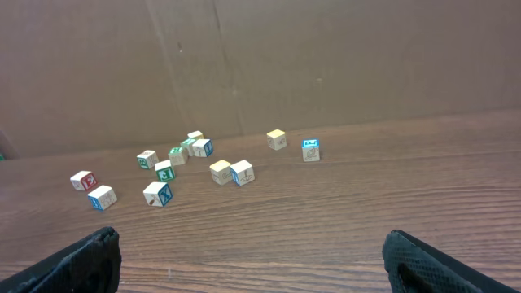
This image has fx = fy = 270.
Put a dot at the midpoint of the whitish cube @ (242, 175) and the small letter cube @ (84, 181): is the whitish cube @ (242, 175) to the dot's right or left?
right

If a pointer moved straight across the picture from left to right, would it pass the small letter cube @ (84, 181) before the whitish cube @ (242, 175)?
yes

